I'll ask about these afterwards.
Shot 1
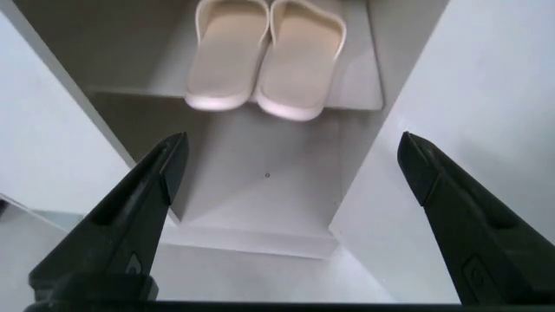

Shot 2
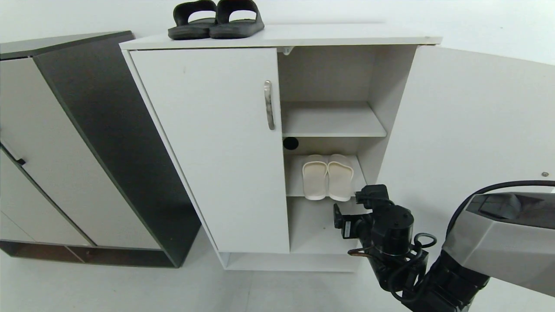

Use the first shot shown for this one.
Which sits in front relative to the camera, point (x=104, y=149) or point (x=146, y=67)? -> Point (x=104, y=149), it seems.
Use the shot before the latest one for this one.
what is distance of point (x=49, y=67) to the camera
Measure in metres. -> The camera is 0.185 metres from point (x=49, y=67).
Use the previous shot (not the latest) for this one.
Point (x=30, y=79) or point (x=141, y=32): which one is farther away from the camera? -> Point (x=141, y=32) is further away.
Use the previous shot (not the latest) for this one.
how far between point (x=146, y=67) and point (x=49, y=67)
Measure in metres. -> approx 0.143 metres
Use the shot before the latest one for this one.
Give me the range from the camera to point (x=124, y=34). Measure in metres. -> Around 0.348 metres.
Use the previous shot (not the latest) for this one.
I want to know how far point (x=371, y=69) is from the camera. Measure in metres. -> That's 0.316 metres.
